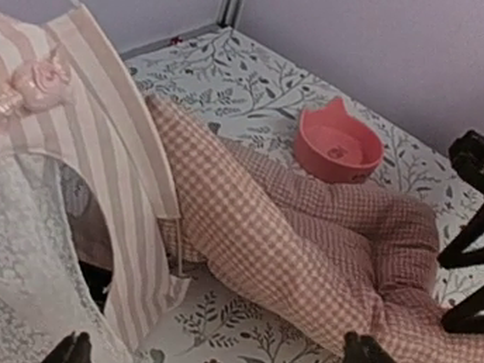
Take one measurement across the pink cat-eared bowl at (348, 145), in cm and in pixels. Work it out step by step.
Actual size: about 13.2 cm
Edge pixels: (302, 112), (366, 180)
Size in pixels = sqrt((366 - 302)^2 + (180 - 112)^2) = 93 px
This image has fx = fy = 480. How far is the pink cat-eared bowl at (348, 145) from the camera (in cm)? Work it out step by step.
Depth = focal length * actual size / size in pixels = 480 * 13.2 / 93 = 68.1 cm
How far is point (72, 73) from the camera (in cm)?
22.2
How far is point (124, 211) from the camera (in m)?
0.295
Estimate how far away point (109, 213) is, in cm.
28.2
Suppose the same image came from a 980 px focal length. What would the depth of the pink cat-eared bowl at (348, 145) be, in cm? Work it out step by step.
Depth = focal length * actual size / size in pixels = 980 * 13.2 / 93 = 139.1 cm
